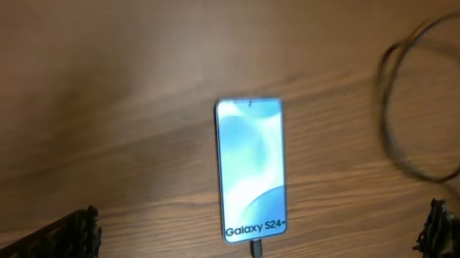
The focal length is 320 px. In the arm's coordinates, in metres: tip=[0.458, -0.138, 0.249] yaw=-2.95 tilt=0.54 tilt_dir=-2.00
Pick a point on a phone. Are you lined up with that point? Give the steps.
Phone: at (250, 131)
Going straight down, the gripper lands at: (172, 142)
Error right in the picture ≈ 0.081 m
Error up in the picture ≈ 0.011 m
Picture right, in the arm's axes = (cos(yaw), sin(yaw)) = (cos(-2.95), sin(-2.95)) = (-0.982, -0.190)
Picture up, in the arm's axes = (-sin(yaw), cos(yaw)) = (0.190, -0.982)
Move = error right × picture right + error up × picture up = 0.081 × (-0.982, -0.190) + 0.011 × (0.190, -0.982) = (-0.077, -0.026) m
Goal = tip + move = (0.458, -0.138) + (-0.077, -0.026) = (0.381, -0.164) m
Distance to move = √((-0.077)² + (-0.026)²) = 0.081 m
Lined up (within 0.02 m)? 0.081 ≥ 0.02, so no
